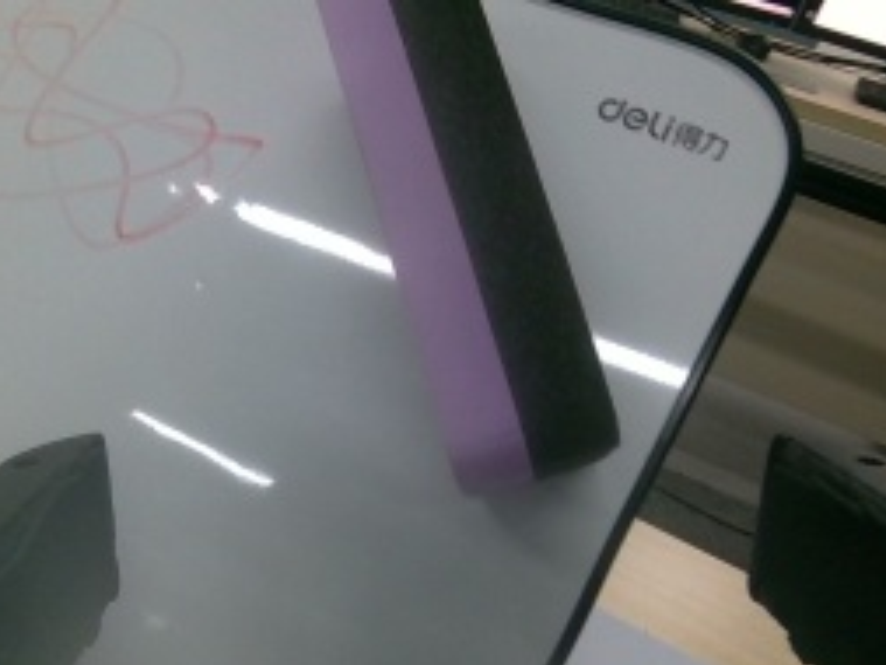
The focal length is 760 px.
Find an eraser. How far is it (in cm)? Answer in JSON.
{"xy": [523, 411], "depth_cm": 12.3}
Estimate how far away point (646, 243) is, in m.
0.169
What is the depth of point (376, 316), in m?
0.181
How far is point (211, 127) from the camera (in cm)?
19.8
